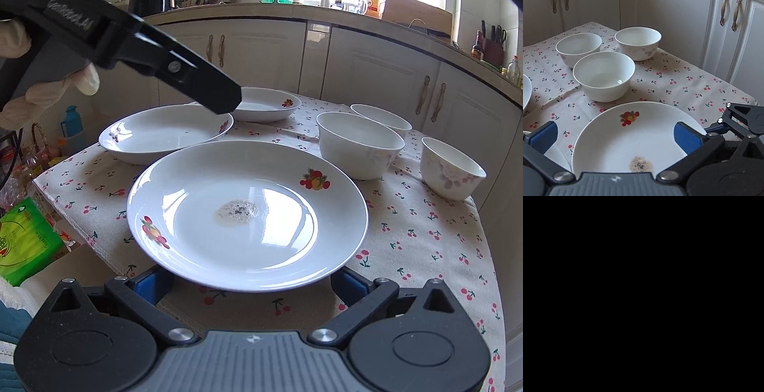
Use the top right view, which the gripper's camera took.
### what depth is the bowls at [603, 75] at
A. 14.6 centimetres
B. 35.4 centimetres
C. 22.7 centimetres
B

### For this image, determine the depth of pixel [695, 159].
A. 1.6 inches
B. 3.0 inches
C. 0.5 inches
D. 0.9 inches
B

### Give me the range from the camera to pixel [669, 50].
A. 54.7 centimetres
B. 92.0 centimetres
B

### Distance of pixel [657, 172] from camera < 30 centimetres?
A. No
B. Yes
B

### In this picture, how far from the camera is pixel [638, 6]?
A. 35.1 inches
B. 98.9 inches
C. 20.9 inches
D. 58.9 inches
A

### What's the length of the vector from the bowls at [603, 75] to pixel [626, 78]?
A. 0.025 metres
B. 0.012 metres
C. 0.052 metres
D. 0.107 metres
C

